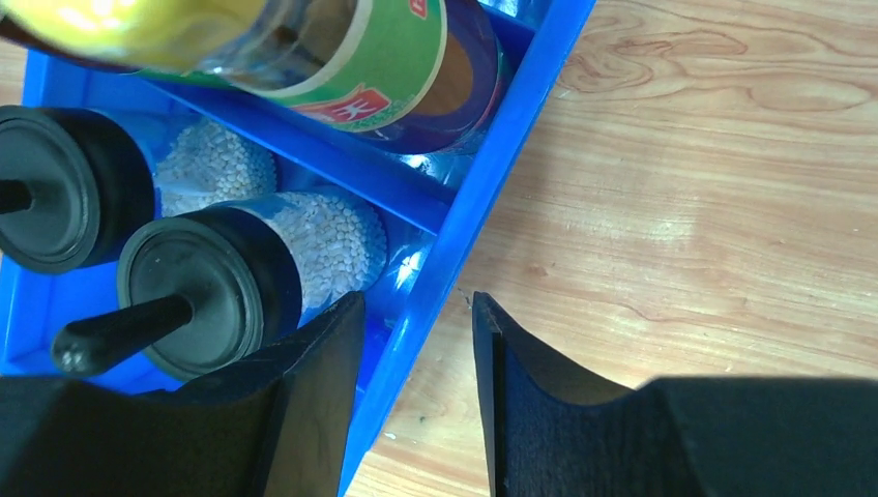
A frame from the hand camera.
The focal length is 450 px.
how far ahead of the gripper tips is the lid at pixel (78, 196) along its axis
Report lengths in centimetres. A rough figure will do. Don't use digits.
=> three centimetres
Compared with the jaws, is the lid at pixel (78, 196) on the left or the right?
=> left
